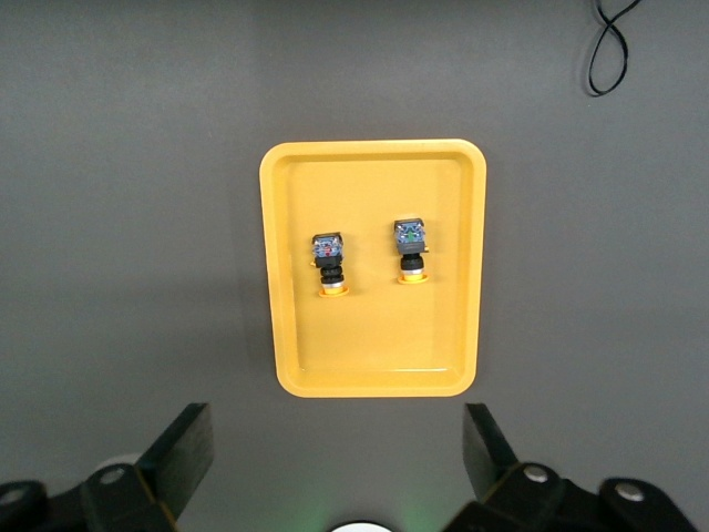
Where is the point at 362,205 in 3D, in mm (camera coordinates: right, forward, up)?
(6, 537, 77)

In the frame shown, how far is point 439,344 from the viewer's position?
1.913 ft

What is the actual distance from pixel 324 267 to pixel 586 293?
13.54 inches

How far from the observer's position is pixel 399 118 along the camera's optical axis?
50.8 centimetres

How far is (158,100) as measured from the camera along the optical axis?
513 millimetres

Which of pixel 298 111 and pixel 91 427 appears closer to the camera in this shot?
pixel 298 111

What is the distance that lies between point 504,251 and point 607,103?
206mm

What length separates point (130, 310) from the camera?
0.588m

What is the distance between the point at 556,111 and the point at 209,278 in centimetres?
48.0

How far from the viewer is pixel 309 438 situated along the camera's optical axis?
2.082 feet

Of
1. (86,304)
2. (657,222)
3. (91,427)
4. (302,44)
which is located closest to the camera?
(302,44)

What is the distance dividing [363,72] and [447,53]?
97mm

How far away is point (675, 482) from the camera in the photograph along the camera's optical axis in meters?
0.632

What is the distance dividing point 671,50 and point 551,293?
1.006 feet

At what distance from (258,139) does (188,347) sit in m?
0.304

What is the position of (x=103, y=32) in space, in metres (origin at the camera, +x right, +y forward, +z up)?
(-0.296, 0.495, 0.274)

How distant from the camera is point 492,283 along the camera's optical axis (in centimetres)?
55.9

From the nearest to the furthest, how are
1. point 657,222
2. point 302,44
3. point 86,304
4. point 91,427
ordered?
point 302,44
point 657,222
point 86,304
point 91,427

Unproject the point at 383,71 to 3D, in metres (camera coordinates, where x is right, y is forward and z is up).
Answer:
(0.030, 0.495, 0.227)

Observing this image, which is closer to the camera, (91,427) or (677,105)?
(677,105)

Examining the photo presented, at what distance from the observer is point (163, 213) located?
550 millimetres

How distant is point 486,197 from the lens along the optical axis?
0.530 m
